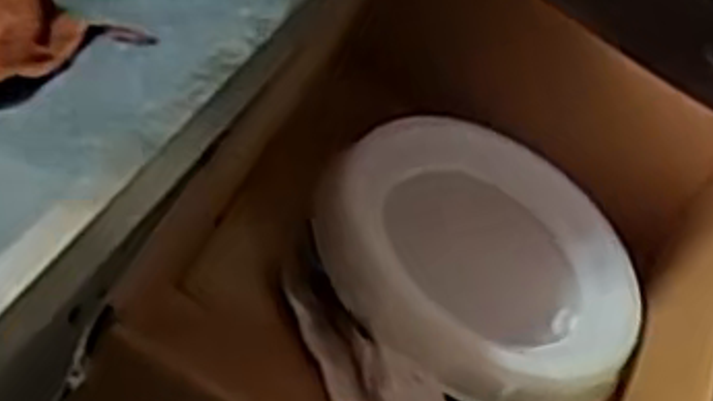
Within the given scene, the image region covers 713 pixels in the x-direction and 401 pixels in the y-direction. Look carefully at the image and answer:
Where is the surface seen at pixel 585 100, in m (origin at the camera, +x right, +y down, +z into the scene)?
(0.230, -0.100, 1.238)

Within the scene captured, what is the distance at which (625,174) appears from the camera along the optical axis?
1273 millimetres

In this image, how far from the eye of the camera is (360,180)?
1.170m

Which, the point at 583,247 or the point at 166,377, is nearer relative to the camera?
the point at 166,377

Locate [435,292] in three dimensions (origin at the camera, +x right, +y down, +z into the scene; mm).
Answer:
(72, 85, 1132)

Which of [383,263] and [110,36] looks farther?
[383,263]

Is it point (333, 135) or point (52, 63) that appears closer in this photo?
point (52, 63)

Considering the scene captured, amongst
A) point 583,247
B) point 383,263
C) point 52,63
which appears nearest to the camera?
point 52,63

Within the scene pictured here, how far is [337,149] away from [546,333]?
0.884 feet

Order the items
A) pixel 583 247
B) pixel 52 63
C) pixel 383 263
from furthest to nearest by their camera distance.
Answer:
pixel 583 247 > pixel 383 263 > pixel 52 63

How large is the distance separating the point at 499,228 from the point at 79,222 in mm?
635

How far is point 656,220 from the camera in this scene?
1.280 meters

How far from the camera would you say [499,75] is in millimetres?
1222

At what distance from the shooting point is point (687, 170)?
125.7 cm

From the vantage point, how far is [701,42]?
1700mm

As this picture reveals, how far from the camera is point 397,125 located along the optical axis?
121.4 centimetres

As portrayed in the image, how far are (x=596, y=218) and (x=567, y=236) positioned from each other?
4.9cm

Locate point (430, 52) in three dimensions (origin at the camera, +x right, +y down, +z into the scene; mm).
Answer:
(71, -140, 1174)

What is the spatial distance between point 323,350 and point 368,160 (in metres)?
0.225

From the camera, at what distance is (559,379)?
1119mm

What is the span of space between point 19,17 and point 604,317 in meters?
0.657

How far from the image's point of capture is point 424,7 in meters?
1.147

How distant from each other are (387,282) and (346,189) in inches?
3.85
